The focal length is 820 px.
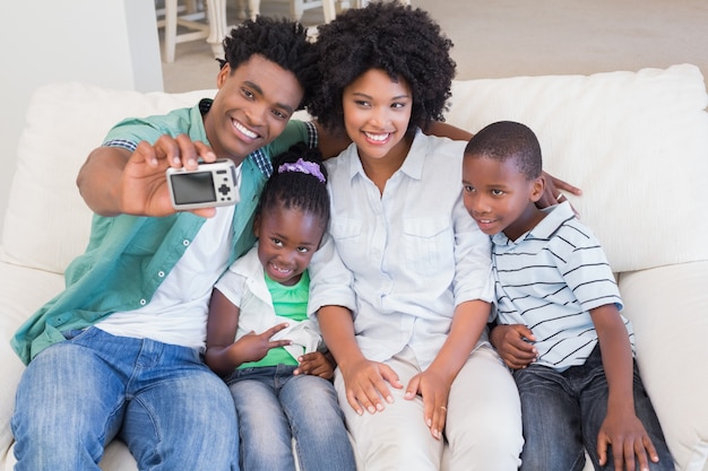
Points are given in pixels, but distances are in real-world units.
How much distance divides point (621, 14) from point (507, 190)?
4.42 m

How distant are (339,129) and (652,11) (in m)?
4.51

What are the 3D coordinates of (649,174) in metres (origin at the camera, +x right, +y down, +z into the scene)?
(0.63, -0.13, 1.75)

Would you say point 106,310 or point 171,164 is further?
point 106,310

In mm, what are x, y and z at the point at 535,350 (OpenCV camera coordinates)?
(354, 225, 1591)

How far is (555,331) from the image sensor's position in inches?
62.7

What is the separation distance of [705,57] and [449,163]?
3.43 metres

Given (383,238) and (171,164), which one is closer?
(171,164)

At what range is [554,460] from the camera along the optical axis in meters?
1.42

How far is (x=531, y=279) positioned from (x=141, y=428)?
786 millimetres

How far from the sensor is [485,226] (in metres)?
1.61

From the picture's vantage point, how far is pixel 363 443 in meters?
1.45

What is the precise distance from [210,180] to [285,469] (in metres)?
0.54

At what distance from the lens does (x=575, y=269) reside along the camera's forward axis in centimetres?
155

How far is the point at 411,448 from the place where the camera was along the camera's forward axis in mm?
1386

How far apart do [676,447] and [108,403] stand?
3.20 feet

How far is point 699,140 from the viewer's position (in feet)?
5.84

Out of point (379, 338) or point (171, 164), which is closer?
point (171, 164)

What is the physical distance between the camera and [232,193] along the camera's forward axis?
1.23 m

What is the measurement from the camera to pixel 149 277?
61.9 inches

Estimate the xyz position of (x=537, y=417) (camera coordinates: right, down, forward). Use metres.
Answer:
(0.33, 0.33, 1.48)
